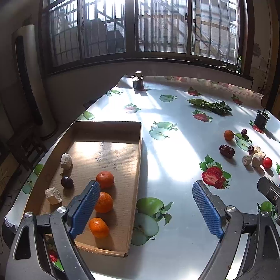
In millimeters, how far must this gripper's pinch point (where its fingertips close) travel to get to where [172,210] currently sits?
117

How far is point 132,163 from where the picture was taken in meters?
0.283

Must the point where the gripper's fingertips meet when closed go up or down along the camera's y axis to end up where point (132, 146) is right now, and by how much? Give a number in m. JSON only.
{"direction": "up", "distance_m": 0.025}

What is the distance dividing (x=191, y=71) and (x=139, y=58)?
539 millimetres

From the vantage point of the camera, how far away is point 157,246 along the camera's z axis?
0.152 m

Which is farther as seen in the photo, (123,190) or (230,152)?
(230,152)

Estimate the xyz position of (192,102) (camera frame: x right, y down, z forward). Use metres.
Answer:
(0.212, -0.155, 0.496)

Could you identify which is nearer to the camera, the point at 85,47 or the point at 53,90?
the point at 85,47

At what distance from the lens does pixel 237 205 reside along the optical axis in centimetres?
18.2

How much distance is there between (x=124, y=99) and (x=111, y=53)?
1.195 meters

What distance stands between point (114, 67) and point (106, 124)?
1.197 metres

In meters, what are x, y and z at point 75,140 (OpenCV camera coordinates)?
(-0.184, 0.000, 0.345)

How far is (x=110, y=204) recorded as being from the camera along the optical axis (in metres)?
0.189

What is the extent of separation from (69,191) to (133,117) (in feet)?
0.992

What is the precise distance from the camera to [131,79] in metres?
0.724

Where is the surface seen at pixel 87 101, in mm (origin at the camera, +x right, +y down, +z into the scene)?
(-685, -510, 1589)

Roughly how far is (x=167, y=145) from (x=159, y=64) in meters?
1.142

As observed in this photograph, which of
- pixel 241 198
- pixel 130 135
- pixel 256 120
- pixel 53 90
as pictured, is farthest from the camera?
pixel 53 90

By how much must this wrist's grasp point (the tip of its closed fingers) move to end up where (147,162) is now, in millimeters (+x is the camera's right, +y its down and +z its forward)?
(10, 9, 159)

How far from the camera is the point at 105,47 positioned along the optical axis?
132.9 centimetres

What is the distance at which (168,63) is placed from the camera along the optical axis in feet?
3.725

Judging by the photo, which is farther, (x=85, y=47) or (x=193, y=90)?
(x=85, y=47)

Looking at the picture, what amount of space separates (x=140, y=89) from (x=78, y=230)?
69.8 cm

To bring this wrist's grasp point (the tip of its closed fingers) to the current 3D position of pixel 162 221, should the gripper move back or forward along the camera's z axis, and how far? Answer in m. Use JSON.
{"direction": "forward", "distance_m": 0.055}

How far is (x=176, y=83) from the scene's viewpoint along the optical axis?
671mm

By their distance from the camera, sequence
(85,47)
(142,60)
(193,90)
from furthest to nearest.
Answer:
(85,47) > (142,60) > (193,90)

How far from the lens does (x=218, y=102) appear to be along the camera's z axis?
55.4 cm
